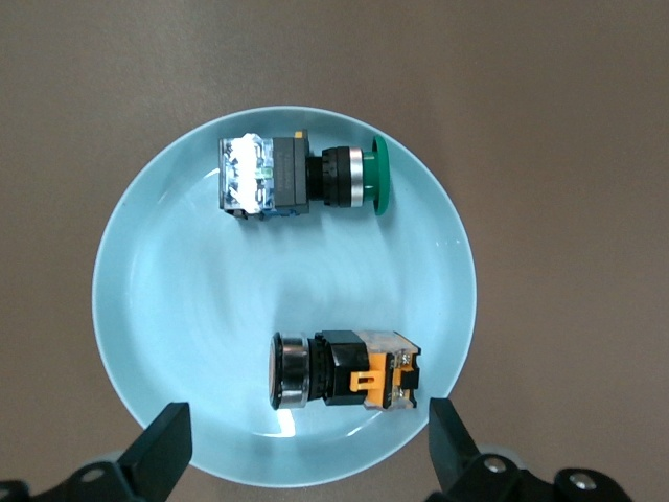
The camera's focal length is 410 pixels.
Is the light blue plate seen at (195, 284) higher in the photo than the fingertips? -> Yes.
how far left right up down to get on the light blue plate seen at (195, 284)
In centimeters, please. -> Jog 6.3 centimeters left and 4.3 centimeters up.
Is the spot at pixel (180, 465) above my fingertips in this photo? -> No.
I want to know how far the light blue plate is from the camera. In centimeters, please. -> It's 20.8 centimeters away.
